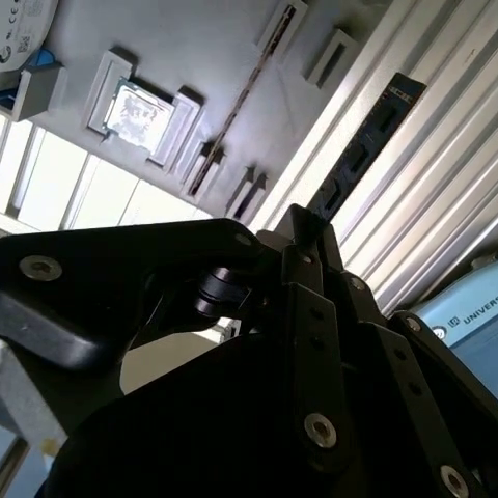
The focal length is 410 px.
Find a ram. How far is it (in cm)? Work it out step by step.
Pixel: (365, 140)
Endpoints: (318, 214), (411, 79)
Size in the image = √((411 − 318)² + (214 − 79)²) = 164 px
Real size ≈ 5.4 cm
Distance from the camera = focal length × real size ÷ size in the image = 410 × 5.4 ÷ 164 = 13.5 cm
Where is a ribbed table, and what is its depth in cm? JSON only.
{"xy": [488, 136], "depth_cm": 30.1}
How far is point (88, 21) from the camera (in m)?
0.248
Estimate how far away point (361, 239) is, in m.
0.340
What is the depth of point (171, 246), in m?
0.093
